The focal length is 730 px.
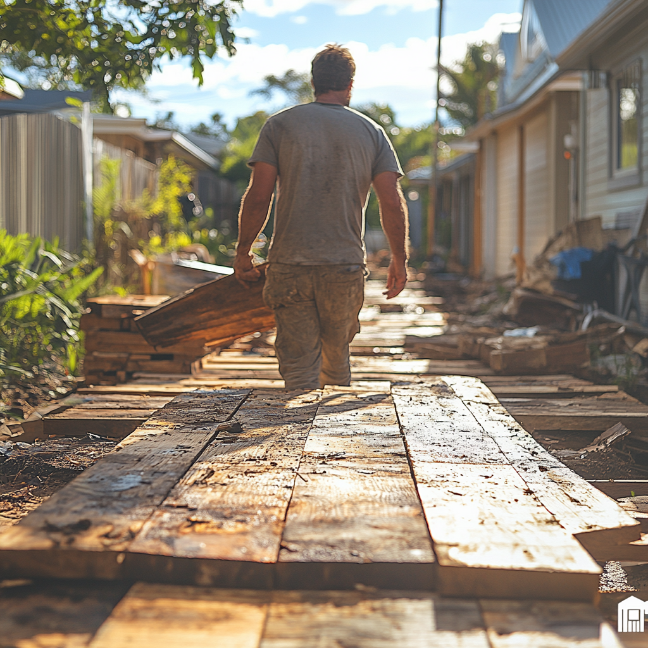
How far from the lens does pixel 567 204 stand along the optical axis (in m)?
11.6

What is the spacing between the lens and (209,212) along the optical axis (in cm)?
1997

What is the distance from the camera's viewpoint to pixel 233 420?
8.79 ft

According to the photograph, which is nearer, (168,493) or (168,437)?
(168,493)

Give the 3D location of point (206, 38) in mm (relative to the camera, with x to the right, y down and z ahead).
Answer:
(-715, -1741, 4453)

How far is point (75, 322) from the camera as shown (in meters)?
5.88

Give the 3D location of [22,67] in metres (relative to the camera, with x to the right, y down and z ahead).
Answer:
(-10.86, -9.25, 26.33)

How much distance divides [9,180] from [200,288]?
393 cm

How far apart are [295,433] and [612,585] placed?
48.8 inches

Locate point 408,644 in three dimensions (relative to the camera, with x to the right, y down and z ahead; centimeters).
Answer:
(15, 56, 128)

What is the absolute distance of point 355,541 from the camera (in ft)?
5.13

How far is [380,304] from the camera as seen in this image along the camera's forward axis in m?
11.2

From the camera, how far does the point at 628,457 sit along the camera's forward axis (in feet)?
12.2

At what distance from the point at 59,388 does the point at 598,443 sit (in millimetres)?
3545

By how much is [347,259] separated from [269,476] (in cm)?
209

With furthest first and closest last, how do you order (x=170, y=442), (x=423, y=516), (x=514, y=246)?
(x=514, y=246) > (x=170, y=442) > (x=423, y=516)

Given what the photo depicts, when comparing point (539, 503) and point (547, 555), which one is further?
point (539, 503)

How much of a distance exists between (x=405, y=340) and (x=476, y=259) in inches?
475

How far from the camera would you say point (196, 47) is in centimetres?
439

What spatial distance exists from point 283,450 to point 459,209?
78.8ft

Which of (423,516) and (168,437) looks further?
(168,437)

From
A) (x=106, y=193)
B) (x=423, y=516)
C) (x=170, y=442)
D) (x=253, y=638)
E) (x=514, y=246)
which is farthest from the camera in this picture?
(x=514, y=246)

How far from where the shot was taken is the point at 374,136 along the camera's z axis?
3977mm
